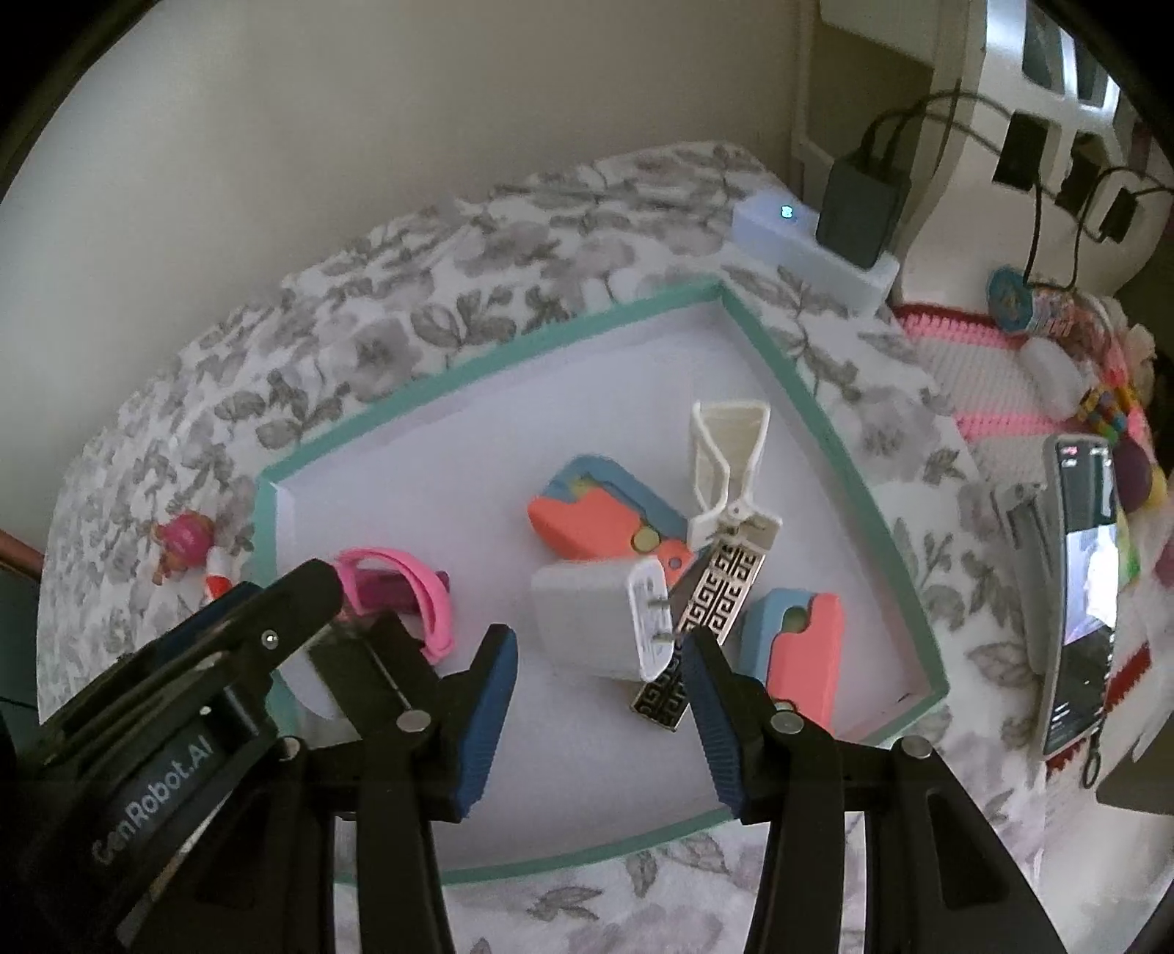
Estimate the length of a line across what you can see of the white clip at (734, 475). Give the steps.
True size ≈ 4.9 cm
Endpoints: (734, 535), (735, 401)
Apparent size = √((735 - 734)² + (535 - 401)²) = 134 px
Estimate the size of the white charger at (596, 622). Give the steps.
True size ≈ 4.7 cm
Endpoints: (538, 626), (670, 617)
Apparent size = √((670 - 538)² + (626 - 617)²) = 132 px
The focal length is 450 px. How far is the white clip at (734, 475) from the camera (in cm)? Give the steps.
Depth = focal length × true size / apparent size = 450 × 4.9 / 134 = 16.5 cm
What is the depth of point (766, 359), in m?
0.205
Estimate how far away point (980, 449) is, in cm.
19.9
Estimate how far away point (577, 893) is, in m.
0.148
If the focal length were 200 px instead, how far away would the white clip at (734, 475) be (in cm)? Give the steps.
Depth = focal length × true size / apparent size = 200 × 4.9 / 134 = 7.3 cm
